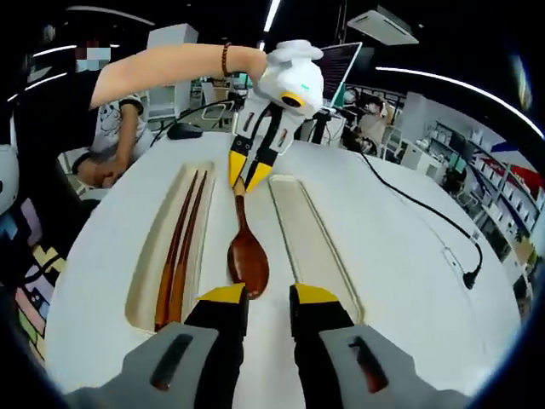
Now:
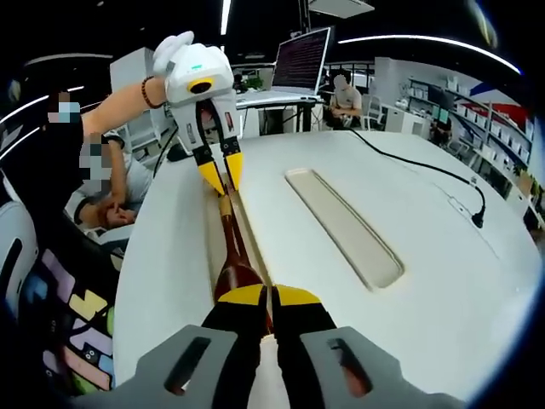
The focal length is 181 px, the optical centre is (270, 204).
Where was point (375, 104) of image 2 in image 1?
[395, 136]
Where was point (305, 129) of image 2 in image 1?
[314, 141]
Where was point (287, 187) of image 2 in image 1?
[266, 192]
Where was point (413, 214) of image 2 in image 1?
[398, 256]
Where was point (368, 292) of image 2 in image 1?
hidden
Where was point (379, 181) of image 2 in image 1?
[371, 211]
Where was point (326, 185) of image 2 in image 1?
[309, 200]
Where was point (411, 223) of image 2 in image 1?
[392, 267]
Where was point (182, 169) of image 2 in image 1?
[179, 150]
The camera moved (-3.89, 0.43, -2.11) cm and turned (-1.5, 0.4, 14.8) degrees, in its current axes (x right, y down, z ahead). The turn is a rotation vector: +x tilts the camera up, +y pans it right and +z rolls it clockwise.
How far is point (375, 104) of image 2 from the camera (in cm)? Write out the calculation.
Match in image 1: (395, 136)
Lens distortion: too large to triangulate
Estimated depth ~ 247.7 cm
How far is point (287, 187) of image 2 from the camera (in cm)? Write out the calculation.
Match in image 1: (266, 192)
Lens distortion: small
Corrected for the turn = (266, 192) rotated by (1.5, -0.4, -14.8) degrees = (261, 189)
Disparity in x = 261 - 287 = -26 px
Pixels from centre = 261 - 270 = -9 px
Depth = (focal length * move right - pixels from centre * move ahead) / disparity = (181 * (-3.89) - (-9) * (-2.11)) / (-26) = (-704.09 - 18.99) / (-26) = -723.08 / (-26) = 27.8 cm
